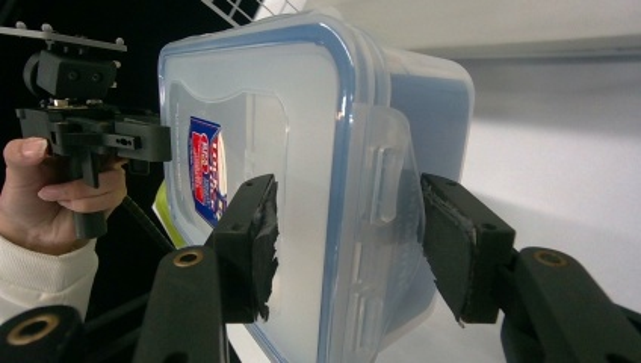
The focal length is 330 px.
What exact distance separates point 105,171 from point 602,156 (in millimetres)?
349

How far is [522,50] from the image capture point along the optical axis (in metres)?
0.202

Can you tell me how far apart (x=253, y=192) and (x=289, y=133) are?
0.022 meters

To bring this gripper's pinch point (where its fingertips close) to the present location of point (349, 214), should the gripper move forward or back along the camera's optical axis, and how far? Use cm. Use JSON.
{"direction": "back", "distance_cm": 3.3}

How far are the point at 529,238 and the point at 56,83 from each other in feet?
1.088

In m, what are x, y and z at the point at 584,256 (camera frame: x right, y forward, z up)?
(0.123, 0.151, -0.035)

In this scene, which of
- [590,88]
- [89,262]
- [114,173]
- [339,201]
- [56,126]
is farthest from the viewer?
[89,262]

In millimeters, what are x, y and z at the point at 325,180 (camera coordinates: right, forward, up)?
(1, 82, 0)

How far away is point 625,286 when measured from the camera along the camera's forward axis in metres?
0.139

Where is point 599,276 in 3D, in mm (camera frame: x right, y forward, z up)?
(124, 145, -42)

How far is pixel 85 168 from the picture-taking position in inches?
9.57

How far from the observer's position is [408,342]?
19.0 cm

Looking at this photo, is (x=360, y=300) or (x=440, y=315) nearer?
(x=360, y=300)

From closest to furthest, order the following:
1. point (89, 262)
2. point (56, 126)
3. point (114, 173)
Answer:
point (56, 126)
point (114, 173)
point (89, 262)

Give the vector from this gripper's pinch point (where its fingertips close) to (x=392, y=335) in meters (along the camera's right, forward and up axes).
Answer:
(0.020, 0.020, -0.056)

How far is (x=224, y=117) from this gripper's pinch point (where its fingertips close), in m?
0.086

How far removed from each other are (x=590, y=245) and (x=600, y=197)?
0.024 m

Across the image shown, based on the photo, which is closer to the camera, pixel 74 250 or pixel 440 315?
pixel 440 315

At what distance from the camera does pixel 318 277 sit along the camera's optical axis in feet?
0.287

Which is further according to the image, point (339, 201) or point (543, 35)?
point (543, 35)

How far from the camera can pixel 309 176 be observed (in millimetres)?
88

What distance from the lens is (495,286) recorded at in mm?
71

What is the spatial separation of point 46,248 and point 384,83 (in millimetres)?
373

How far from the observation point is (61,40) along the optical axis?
0.244 metres

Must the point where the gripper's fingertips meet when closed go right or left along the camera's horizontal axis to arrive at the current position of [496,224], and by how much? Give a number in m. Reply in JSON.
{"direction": "right", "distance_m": 0.030}

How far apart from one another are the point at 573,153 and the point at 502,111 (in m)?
0.049

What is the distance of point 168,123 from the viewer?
0.790 feet
